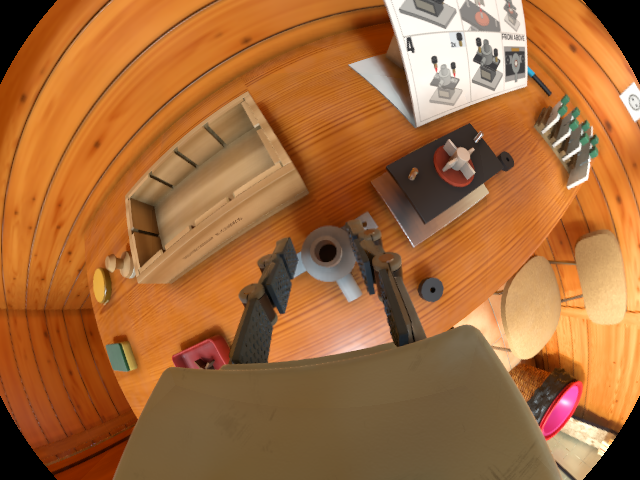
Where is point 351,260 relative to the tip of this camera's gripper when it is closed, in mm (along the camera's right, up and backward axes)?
(33, -12, -57)

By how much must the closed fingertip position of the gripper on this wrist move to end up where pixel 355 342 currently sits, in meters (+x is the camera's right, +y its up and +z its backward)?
(0.044, -0.119, -0.075)

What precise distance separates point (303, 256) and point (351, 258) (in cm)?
5.3

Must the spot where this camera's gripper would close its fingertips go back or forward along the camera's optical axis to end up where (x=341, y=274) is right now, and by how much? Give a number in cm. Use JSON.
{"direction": "forward", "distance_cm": 5.6}

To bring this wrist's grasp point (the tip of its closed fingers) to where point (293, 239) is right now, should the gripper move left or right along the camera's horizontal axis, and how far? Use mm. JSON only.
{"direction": "left", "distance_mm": 35}

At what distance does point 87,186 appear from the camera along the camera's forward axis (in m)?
0.305

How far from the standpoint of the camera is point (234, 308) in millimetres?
275

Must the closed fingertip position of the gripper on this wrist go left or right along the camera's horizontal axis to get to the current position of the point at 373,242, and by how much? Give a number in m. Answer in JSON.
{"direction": "right", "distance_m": 0.034}

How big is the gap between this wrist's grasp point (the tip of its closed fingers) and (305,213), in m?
0.119

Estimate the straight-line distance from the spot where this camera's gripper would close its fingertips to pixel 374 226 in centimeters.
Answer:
11.3

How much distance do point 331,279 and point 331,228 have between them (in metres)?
0.056

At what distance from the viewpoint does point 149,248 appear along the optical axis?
263 millimetres

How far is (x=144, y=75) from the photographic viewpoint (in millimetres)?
219

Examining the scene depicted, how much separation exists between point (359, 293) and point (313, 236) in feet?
0.267

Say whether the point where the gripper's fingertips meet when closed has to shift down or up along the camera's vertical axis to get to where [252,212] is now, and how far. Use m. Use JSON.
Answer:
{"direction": "up", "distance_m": 0.043}

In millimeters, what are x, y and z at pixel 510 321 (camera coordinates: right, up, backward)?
(723, -309, -543)

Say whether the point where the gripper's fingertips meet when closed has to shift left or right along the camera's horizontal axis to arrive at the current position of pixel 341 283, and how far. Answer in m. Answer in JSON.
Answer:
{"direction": "right", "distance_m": 0.023}

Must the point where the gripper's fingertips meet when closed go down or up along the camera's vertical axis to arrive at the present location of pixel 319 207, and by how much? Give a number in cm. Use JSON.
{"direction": "up", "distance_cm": 5.2}

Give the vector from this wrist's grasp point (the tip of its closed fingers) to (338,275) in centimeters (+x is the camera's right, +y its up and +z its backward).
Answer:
(1.9, -2.8, -5.6)

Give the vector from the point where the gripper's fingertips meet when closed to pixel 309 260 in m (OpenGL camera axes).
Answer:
(-0.012, -0.013, -0.064)
